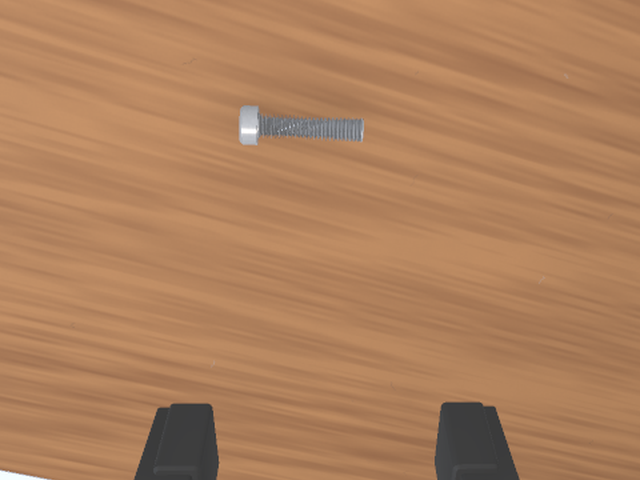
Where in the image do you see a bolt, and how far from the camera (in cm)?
(295, 127), 21.7 cm

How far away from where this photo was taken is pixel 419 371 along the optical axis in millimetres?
283

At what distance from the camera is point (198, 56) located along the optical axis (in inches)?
8.40

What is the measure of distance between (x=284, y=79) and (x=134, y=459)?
18.5cm

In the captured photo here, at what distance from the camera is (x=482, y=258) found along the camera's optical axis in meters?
0.254

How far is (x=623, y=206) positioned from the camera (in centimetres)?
24.4

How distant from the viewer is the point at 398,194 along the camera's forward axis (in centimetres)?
24.0

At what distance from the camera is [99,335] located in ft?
0.885

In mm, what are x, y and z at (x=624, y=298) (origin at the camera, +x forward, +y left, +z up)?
(265, -119, -23)

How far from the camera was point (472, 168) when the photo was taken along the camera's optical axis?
0.235 metres

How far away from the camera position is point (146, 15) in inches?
8.13

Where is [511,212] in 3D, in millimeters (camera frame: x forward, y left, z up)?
(245, -69, 10)
